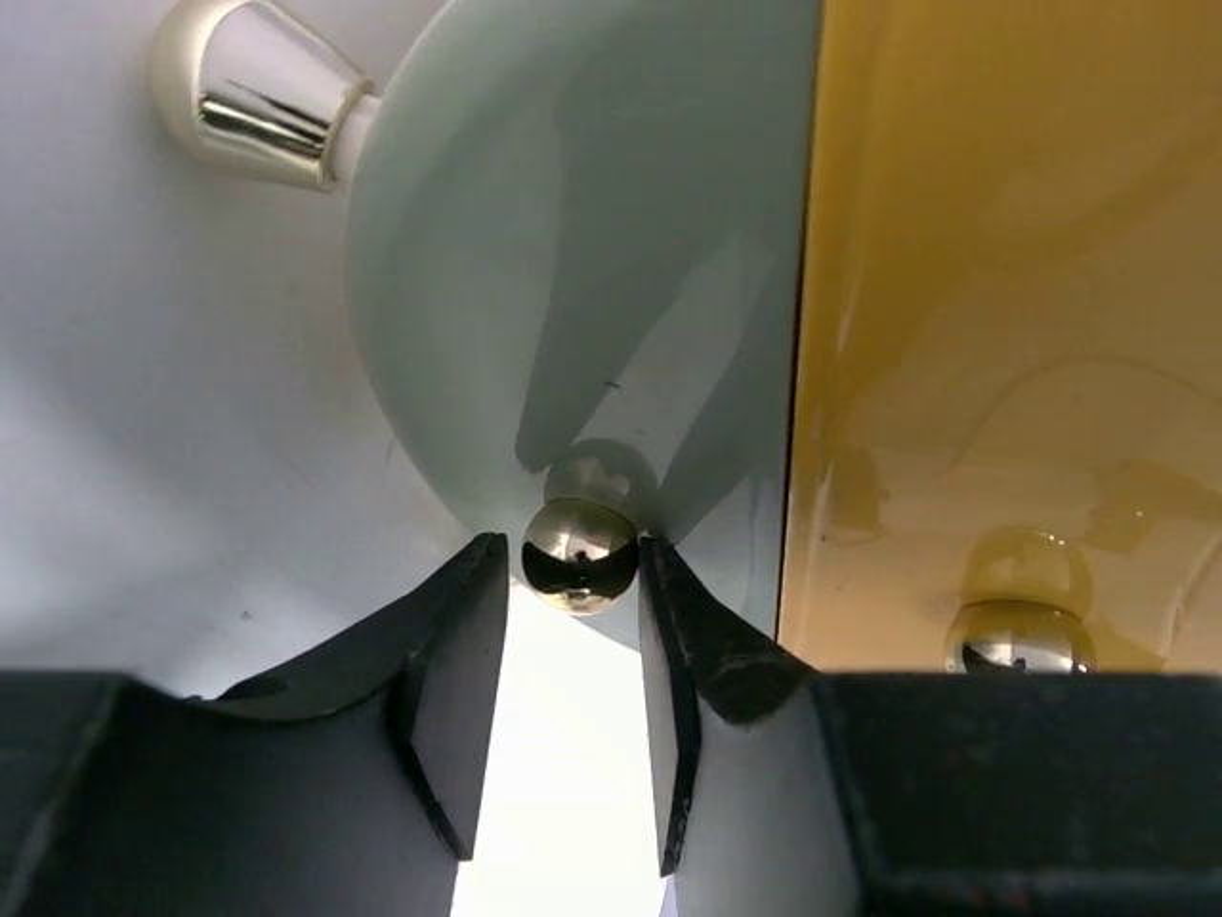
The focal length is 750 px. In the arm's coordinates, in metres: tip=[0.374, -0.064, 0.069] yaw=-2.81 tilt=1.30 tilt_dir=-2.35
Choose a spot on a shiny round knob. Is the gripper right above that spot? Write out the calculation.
Shiny round knob: at (579, 545)
Where the gripper would land: (569, 550)
Offset right in the image ≈ -0.011 m
Offset up in the image ≈ 0.008 m
Image right, in the arm's axes = (cos(yaw), sin(yaw)) = (cos(-2.81), sin(-2.81)) = (-0.946, -0.326)
Image up, in the arm's axes = (-sin(yaw), cos(yaw)) = (0.326, -0.946)
Move = offset right × image right + offset up × image up = -0.011 × (-0.946, -0.326) + 0.008 × (0.326, -0.946) = (0.013, -0.004) m
Target = tip + move = (0.374, -0.064) + (0.013, -0.004) = (0.387, -0.068) m
Length of the move = √(0.013² + (-0.004)²) = 0.014 m
Lined up (within 0.02 m)? 0.014 < 0.02, so yes
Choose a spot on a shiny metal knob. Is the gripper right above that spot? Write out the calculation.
Shiny metal knob: at (256, 96)
Where the gripper would land: (569, 550)
Offset right in the image ≈ -0.025 m
Offset up in the image ≈ 0.082 m
Image right, in the arm's axes = (cos(yaw), sin(yaw)) = (cos(-2.81), sin(-2.81)) = (-0.946, -0.326)
Image up, in the arm's axes = (-sin(yaw), cos(yaw)) = (0.326, -0.946)
Move = offset right × image right + offset up × image up = -0.025 × (-0.946, -0.326) + 0.082 × (0.326, -0.946) = (0.050, -0.069) m
Target = tip + move = (0.374, -0.064) + (0.050, -0.069) = (0.424, -0.133) m
Length of the move = √(0.050² + (-0.069)²) = 0.085 m
Lined up (within 0.02 m)? 0.085 ≥ 0.02, so no
